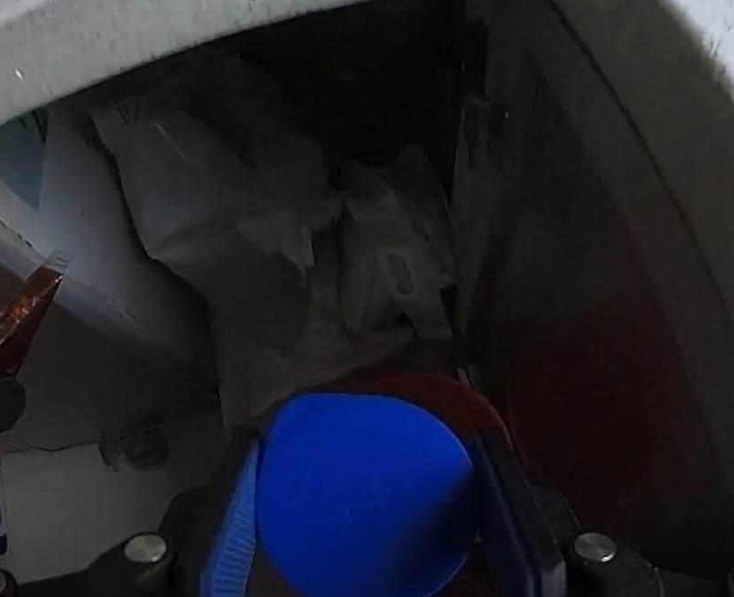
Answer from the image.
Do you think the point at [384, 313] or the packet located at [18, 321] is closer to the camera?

The packet located at [18, 321].

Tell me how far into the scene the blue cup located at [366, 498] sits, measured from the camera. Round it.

10 cm.

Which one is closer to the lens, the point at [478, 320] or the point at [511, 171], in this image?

The point at [511, 171].

